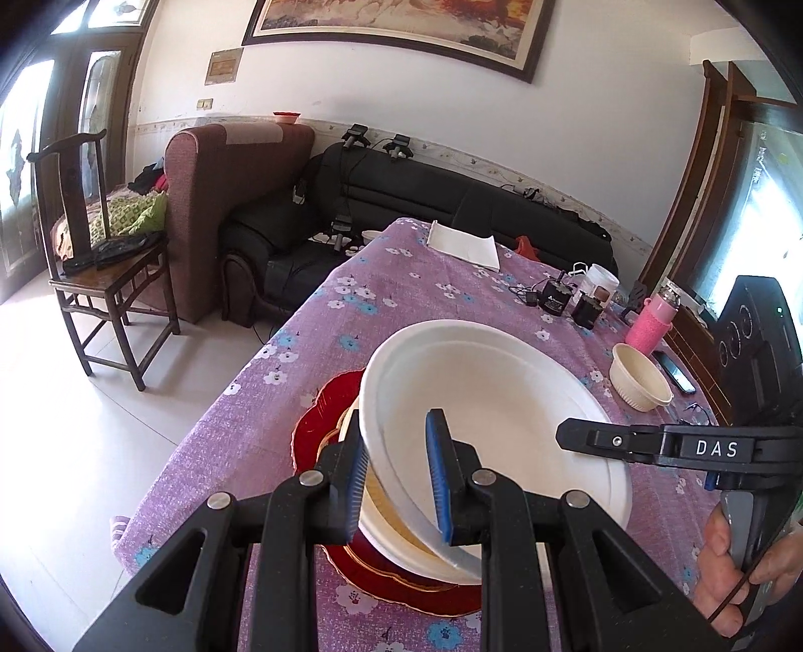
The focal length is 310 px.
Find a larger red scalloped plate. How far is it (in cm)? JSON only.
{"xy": [358, 560], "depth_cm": 13.9}
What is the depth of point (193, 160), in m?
0.798
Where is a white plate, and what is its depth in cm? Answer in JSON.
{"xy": [503, 394], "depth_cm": 17.9}
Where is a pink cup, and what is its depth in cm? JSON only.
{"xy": [656, 304], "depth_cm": 49.6}
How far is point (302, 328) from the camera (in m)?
0.325
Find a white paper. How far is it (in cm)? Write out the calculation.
Position in the image: (475, 250)
Edge pixels: (429, 232), (497, 255)
Span in the image = sqrt((497 - 429)^2 + (255 - 232)^2) = 72 px
Real span: about 17.5 cm
Distance from the camera = focal length * real span / span in the image = 310 * 17.5 / 72 = 75.3 cm
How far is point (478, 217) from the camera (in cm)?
148.4
